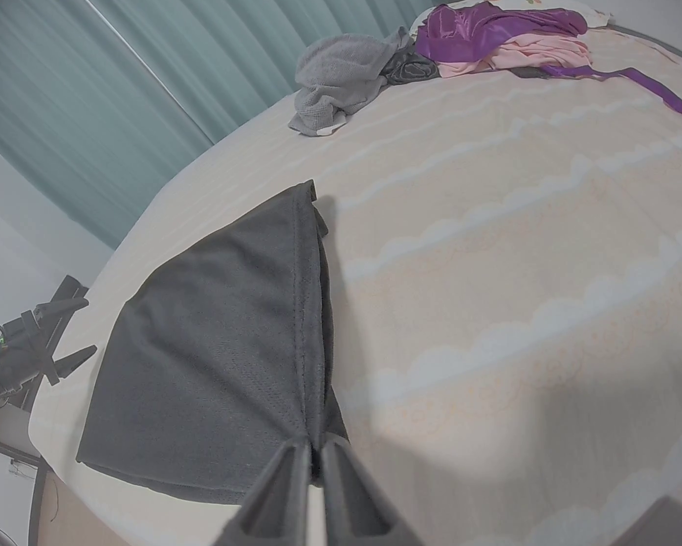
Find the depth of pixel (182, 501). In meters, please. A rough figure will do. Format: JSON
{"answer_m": 0.09}
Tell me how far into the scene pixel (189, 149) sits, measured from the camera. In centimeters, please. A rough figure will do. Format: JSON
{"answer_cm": 143}
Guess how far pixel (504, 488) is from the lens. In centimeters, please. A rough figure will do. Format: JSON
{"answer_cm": 6}
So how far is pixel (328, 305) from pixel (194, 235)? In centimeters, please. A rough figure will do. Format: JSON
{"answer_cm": 31}
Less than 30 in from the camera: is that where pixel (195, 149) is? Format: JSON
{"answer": false}
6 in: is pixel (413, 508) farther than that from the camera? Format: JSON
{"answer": false}
